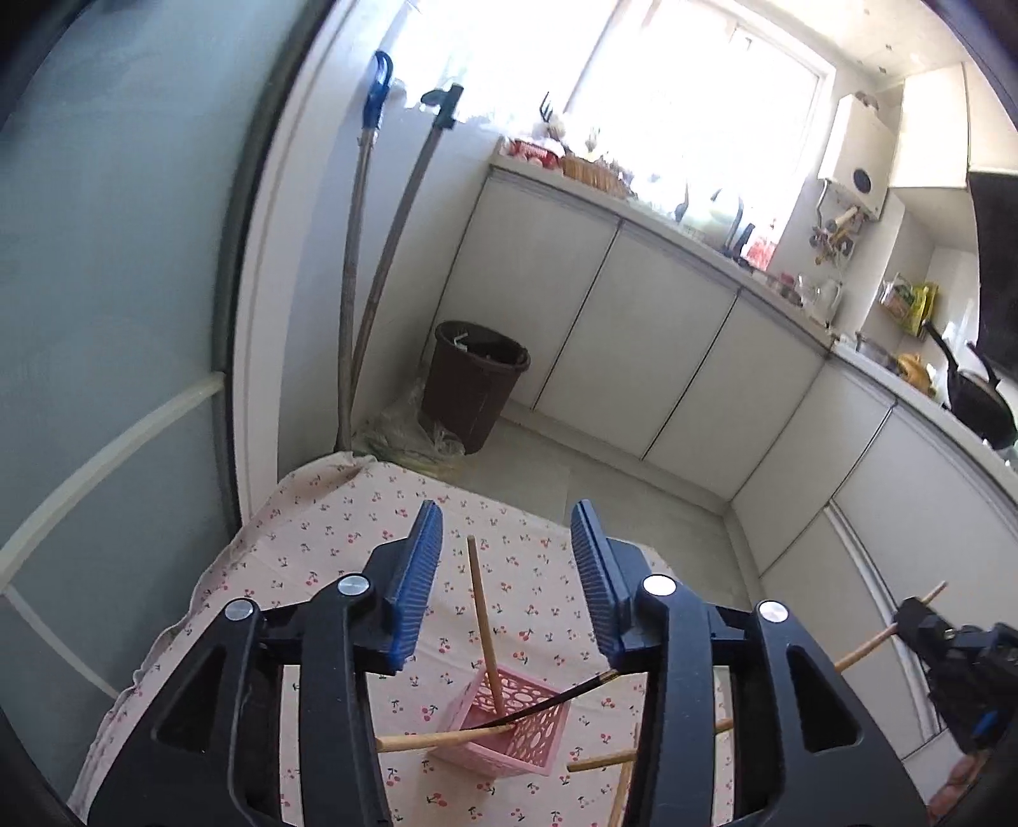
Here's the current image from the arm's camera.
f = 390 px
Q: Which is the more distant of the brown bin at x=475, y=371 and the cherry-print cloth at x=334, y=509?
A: That's the brown bin.
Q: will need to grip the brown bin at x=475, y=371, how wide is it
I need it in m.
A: Best guess: 0.218 m.
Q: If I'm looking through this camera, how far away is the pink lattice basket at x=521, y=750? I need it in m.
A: Approximately 0.234 m.
